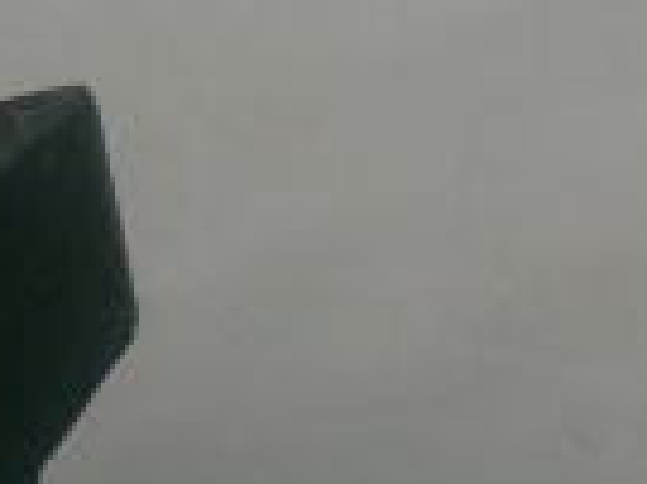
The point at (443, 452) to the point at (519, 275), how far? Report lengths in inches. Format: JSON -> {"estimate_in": 1.3}
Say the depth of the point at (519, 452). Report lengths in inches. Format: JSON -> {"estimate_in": 6.2}
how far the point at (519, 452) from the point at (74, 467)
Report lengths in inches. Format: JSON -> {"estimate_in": 2.5}
